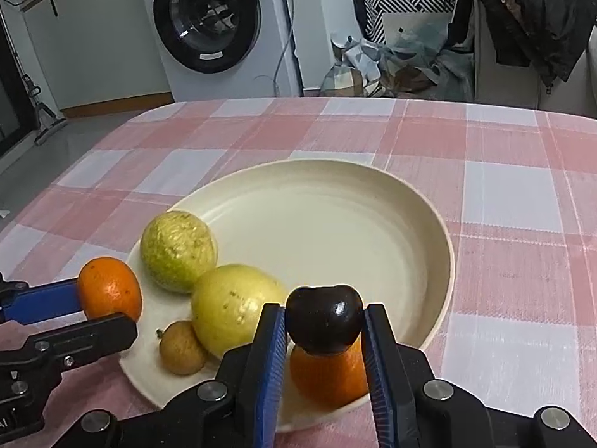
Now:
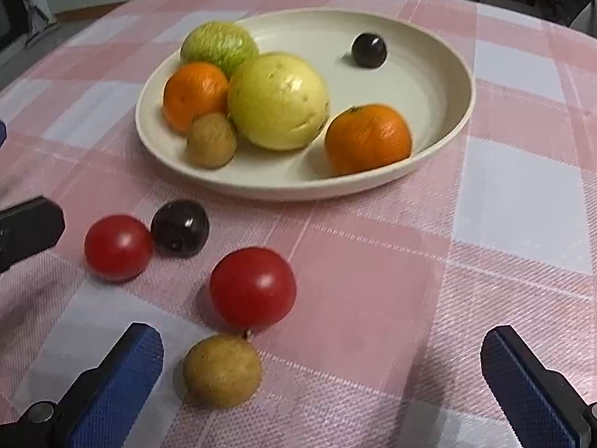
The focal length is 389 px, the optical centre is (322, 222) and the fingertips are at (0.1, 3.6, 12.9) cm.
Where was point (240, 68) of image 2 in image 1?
[197, 283]
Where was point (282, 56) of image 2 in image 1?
[237, 271]
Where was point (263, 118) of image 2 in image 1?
[222, 343]
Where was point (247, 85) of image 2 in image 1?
[204, 311]
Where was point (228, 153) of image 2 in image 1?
[196, 364]
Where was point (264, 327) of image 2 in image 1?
out of view
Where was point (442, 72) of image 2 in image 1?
[421, 231]
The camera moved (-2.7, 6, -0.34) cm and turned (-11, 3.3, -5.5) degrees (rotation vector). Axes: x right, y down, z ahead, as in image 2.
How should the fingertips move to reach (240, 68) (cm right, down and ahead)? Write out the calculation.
In image 1: (197, 283)
Lens distortion: too large to triangulate
Estimated depth ~ 16.5 cm
Right of the camera ~ -3.7 cm
Down from the camera ~ -7.0 cm
From the fingertips = (right, down, depth) - fingertips = (-3.7, -7.0, 16.5) - (0.1, 3.6, 12.9) = (-3.8, -10.6, 3.6) cm
Is that point where the fingertips would close? no
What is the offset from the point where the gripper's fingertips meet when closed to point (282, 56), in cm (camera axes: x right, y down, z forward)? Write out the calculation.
In image 1: (237, 271)
Lens distortion: too large to triangulate
Estimated depth ~ 16.1 cm
Right of the camera ~ -1.8 cm
Down from the camera ~ -7.4 cm
From the fingertips = (right, down, depth) - fingertips = (-1.8, -7.4, 16.1) - (0.1, 3.6, 12.9) = (-1.9, -11.0, 3.2) cm
Is that point where the fingertips would close? no
